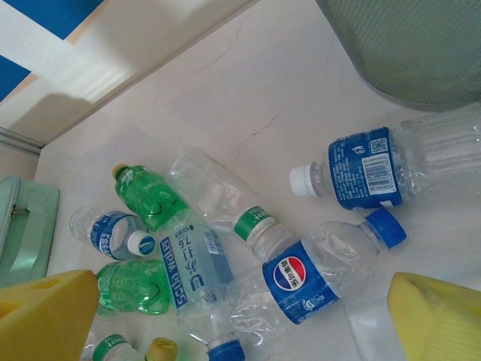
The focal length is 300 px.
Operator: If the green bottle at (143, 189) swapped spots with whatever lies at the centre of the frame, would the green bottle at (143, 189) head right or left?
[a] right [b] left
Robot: a
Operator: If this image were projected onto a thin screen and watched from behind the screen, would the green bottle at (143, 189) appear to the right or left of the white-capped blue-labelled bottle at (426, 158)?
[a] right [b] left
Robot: a
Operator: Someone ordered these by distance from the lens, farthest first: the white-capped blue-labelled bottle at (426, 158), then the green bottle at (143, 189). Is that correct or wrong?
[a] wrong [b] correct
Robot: a
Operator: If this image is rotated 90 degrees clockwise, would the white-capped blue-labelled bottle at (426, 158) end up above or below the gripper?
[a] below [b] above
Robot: a
